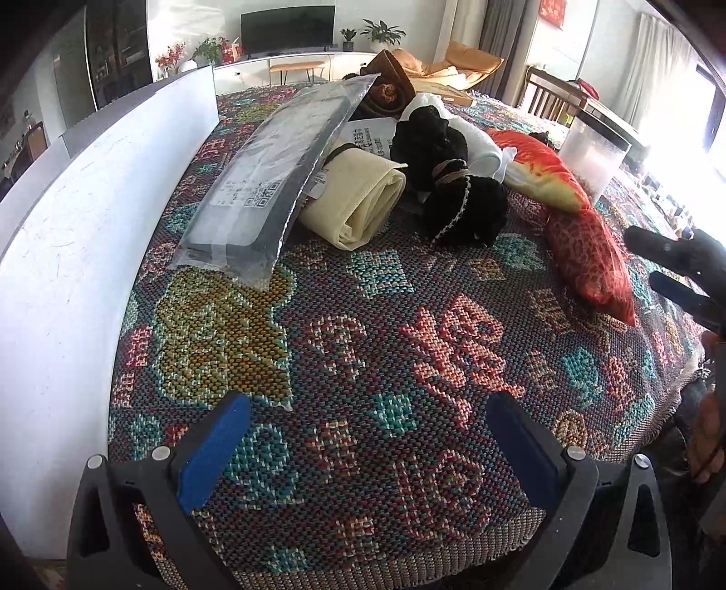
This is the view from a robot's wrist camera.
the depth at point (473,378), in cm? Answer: ~13.6 cm
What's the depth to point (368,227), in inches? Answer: ~6.7 in
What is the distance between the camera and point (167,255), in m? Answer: ~0.161 m
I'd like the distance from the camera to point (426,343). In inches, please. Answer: ~5.6 in
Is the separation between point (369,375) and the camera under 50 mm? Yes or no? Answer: no
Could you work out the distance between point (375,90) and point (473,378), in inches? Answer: ~11.1 in
